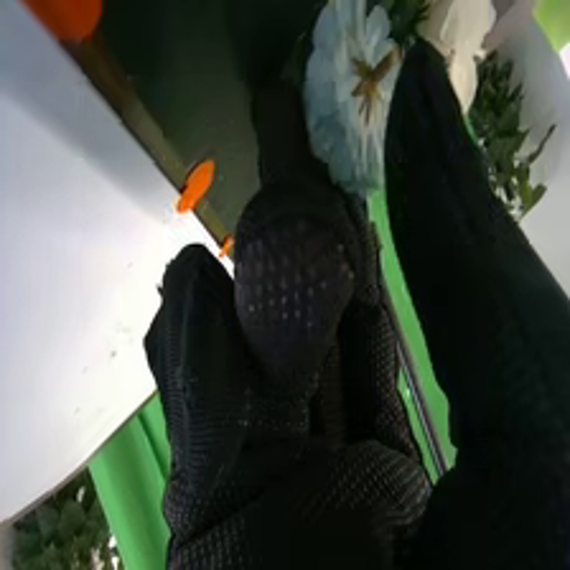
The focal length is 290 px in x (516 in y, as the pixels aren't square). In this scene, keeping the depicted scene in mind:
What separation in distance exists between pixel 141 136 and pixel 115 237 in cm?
3.9

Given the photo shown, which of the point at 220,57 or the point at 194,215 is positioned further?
the point at 194,215

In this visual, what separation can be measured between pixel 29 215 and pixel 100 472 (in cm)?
141.9

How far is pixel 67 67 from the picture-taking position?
0.217 feet

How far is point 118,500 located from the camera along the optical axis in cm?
119.8

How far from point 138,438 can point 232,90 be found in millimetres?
1395

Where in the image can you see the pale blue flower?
[344, 95]

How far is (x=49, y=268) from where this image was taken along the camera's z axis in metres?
0.104

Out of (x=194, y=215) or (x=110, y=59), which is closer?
(x=110, y=59)

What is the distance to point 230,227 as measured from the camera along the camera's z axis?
0.192m

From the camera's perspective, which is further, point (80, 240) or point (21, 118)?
point (80, 240)

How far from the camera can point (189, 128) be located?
10.5 centimetres

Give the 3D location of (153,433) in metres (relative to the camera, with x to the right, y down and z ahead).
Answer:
(-0.608, 0.387, 1.301)

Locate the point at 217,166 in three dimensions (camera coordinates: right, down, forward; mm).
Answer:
(-33, -30, 134)

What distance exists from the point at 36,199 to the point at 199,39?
5.4 cm

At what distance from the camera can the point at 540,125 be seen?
2.697 meters

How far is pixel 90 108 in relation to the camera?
75mm

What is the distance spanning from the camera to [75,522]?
2292 mm
